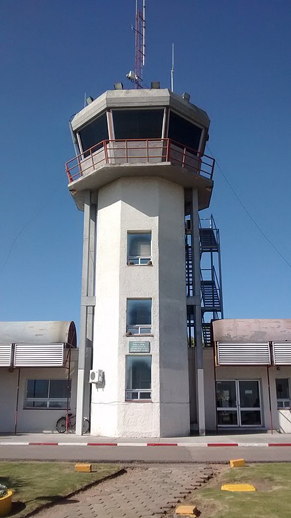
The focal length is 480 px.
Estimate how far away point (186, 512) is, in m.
7.523
